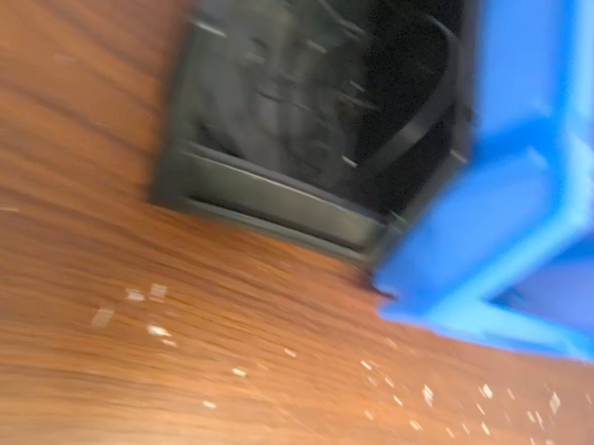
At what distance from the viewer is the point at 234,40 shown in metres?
0.21

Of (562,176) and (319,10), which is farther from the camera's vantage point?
(319,10)

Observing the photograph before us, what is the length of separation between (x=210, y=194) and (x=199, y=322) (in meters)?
0.06

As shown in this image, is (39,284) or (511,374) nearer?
(39,284)

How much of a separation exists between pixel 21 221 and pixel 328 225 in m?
0.13

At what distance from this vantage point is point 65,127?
6.44 inches

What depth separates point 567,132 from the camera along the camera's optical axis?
144mm

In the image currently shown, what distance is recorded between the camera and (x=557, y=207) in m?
0.14

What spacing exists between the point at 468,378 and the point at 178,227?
21.9 centimetres

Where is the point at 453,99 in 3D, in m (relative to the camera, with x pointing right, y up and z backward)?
(0.065, 0.047, -0.171)

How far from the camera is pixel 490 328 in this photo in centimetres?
19.6

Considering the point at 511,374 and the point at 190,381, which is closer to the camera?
the point at 190,381

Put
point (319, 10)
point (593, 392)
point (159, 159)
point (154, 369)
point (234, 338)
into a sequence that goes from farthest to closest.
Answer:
point (593, 392), point (319, 10), point (234, 338), point (154, 369), point (159, 159)

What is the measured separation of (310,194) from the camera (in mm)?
165

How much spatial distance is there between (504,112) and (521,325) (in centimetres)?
10.9

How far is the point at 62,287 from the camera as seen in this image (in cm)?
15.2

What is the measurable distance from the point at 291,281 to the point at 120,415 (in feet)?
0.34

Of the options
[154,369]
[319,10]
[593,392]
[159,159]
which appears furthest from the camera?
[593,392]

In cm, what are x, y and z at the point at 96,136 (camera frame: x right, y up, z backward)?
(-9.0, 3.5, -16.9)

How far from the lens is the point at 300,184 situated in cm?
16.4

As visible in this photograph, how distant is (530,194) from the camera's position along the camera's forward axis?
0.15 m

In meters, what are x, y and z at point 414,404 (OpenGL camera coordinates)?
(0.075, -0.110, -0.236)
